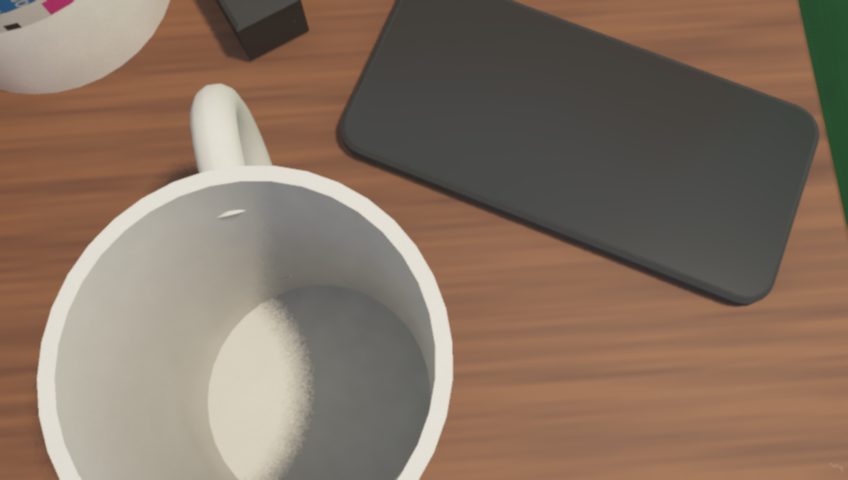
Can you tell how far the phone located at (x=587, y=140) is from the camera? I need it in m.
0.256
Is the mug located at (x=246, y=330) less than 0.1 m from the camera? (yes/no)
No.
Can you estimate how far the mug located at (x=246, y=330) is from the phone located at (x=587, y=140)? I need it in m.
0.123
